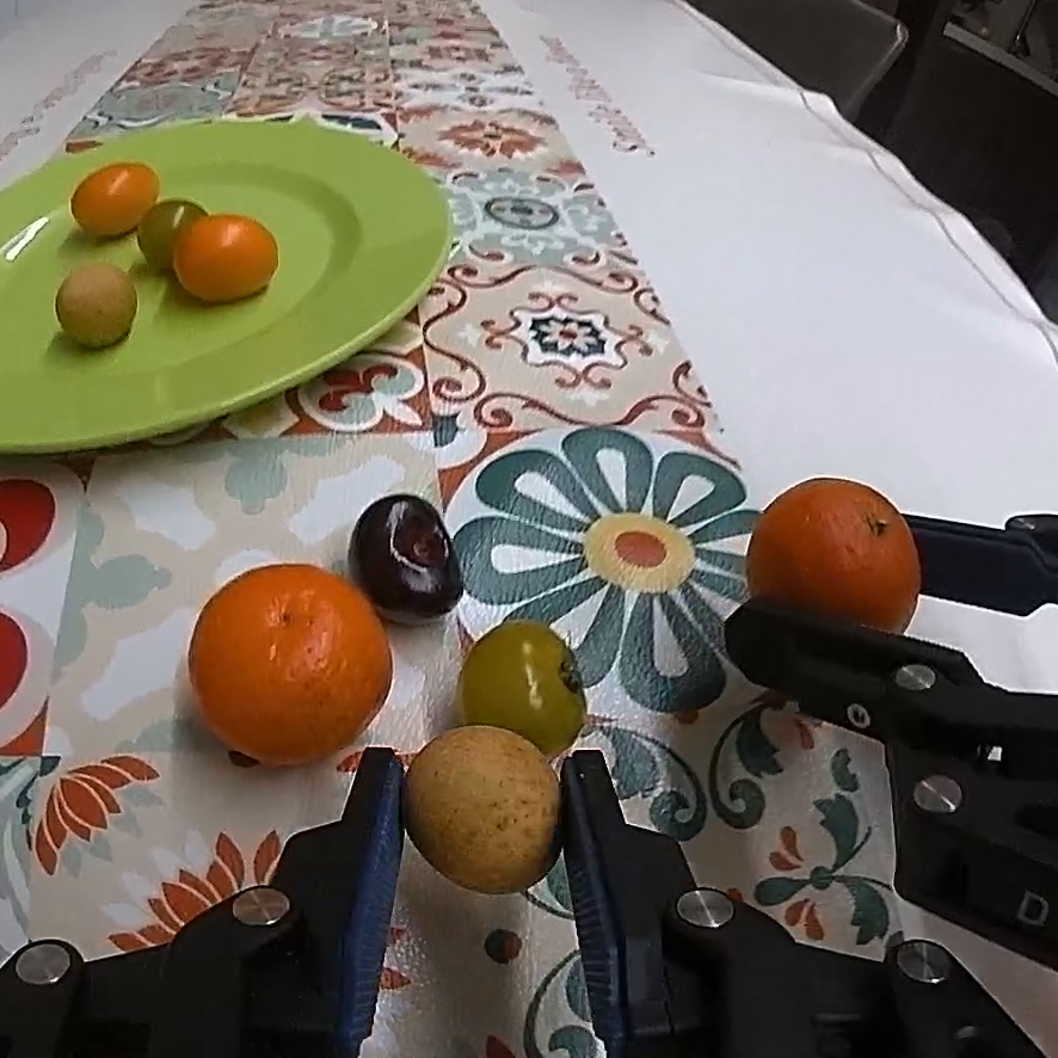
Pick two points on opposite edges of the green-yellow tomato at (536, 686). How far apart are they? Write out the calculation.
Real span ≈ 2.6 cm
Edge pixels: (465, 660), (586, 705)
Apparent span = √((586 - 465)² + (705 - 660)²) = 129 px
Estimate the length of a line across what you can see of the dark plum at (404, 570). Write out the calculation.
Real span ≈ 2.9 cm
Edge pixels: (378, 498), (424, 623)
Apparent span = √((424 - 378)² + (623 - 498)²) = 133 px
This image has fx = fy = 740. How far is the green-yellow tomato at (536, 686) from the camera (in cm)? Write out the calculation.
Depth = focal length × real span / apparent span = 740 × 2.6 / 129 = 14.9 cm
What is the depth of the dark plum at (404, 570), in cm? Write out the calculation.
Depth = focal length × real span / apparent span = 740 × 2.9 / 133 = 16.1 cm
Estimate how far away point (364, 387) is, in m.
0.213
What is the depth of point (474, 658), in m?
0.145
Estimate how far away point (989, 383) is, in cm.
27.4
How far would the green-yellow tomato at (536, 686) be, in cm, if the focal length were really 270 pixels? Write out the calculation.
Depth = focal length × real span / apparent span = 270 × 2.6 / 129 = 5.4 cm
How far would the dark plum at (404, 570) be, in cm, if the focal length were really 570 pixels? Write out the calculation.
Depth = focal length × real span / apparent span = 570 × 2.9 / 133 = 12.4 cm
